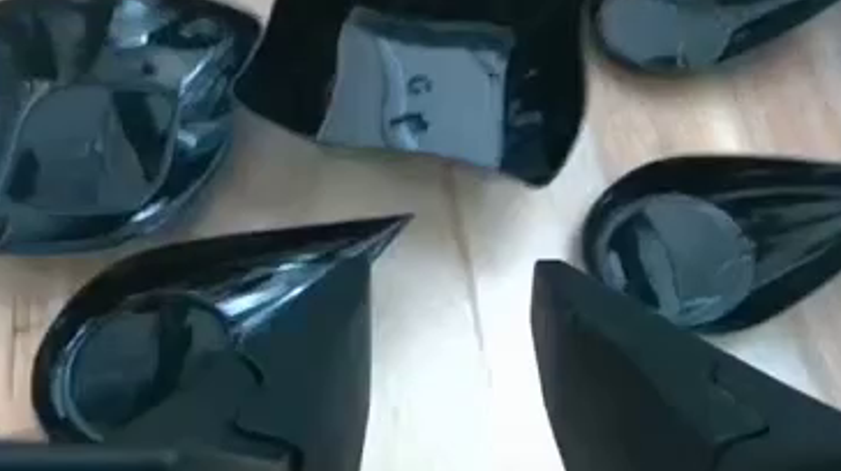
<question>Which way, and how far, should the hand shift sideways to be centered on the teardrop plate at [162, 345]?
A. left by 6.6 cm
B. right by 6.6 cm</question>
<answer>A. left by 6.6 cm</answer>
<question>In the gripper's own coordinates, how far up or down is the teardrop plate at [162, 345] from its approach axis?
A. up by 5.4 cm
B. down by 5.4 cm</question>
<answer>B. down by 5.4 cm</answer>
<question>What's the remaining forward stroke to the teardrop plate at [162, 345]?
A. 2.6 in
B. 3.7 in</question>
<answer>A. 2.6 in</answer>
